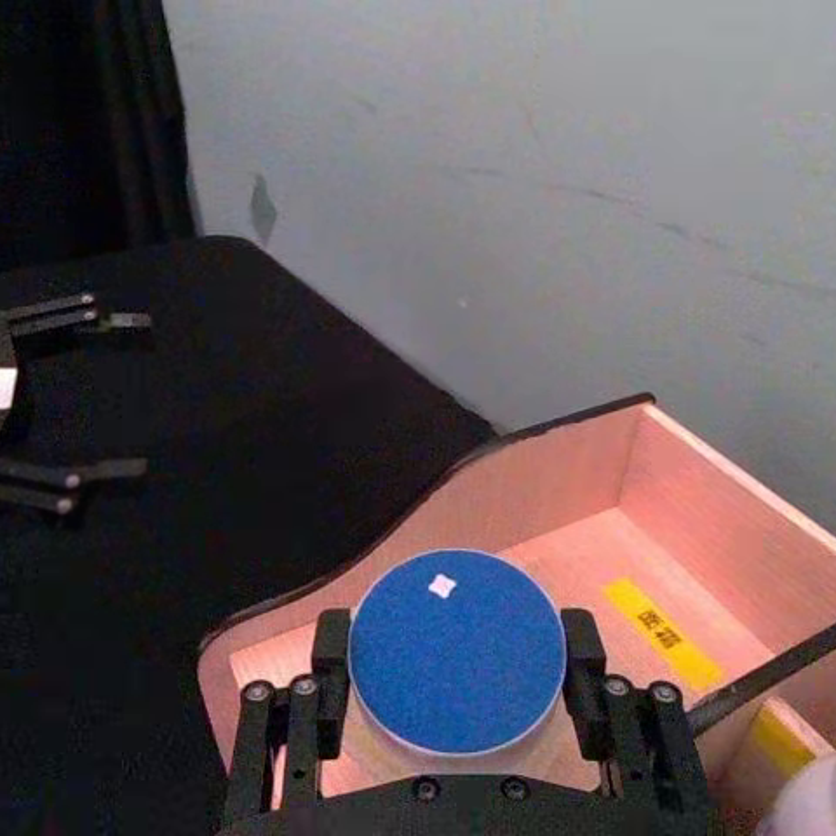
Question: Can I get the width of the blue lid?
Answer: ~4.6 cm

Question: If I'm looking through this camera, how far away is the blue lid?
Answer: ~14.7 cm

